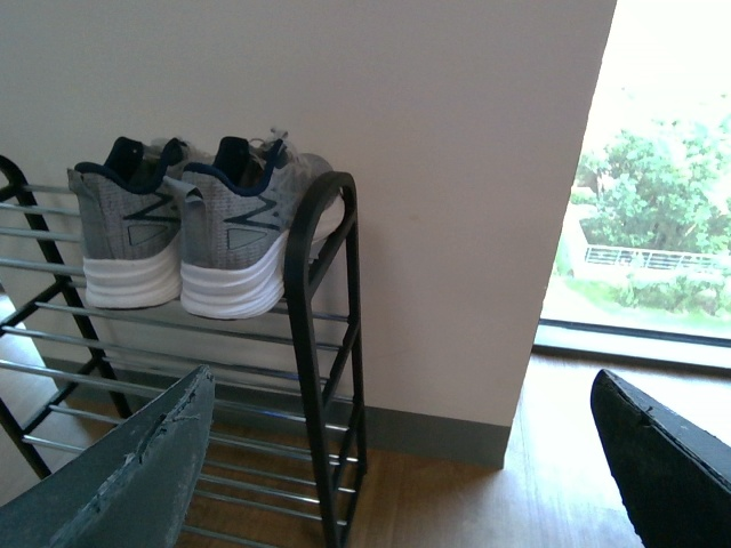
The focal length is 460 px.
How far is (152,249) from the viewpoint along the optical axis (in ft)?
1.187

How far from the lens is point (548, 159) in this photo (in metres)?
0.526

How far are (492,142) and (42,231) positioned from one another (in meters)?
0.568

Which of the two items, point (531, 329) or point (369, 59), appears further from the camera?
point (531, 329)

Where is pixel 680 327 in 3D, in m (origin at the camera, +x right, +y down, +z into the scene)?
(0.791, 0.120, 1.133)

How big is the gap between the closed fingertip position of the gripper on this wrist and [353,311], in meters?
0.509

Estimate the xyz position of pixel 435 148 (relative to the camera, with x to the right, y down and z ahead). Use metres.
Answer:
(0.082, -0.154, 0.535)

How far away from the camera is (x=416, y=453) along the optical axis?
0.853m

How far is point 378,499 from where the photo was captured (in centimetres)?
76.9

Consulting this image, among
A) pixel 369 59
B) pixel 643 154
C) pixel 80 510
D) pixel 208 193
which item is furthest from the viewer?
pixel 643 154

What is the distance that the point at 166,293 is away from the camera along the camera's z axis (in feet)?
1.256

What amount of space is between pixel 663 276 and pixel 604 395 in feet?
3.986

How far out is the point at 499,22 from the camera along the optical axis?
1.512 ft

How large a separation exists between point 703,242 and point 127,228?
1184 millimetres

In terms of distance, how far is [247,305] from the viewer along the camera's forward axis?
358 millimetres

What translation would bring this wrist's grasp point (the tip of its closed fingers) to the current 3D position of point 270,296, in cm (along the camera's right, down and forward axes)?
(-8.5, -0.9, 26.7)

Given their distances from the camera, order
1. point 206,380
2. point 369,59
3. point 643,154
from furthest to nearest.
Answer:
point 643,154 > point 369,59 > point 206,380

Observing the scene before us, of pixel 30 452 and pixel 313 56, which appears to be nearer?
pixel 313 56

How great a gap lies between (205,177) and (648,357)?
107.7cm

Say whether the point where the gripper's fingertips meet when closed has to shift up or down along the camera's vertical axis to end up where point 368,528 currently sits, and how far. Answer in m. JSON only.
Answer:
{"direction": "down", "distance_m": 0.380}

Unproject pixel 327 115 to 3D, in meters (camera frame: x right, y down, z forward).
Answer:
(-0.045, -0.193, 0.535)

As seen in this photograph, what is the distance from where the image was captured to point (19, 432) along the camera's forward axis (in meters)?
0.703

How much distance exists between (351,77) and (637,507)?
50.8 centimetres

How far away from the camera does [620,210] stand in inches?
40.84

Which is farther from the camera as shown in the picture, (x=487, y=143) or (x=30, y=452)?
(x=30, y=452)

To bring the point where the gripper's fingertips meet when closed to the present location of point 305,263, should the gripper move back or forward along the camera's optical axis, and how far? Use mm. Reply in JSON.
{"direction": "forward", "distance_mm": 244}

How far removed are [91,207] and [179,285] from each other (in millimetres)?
90
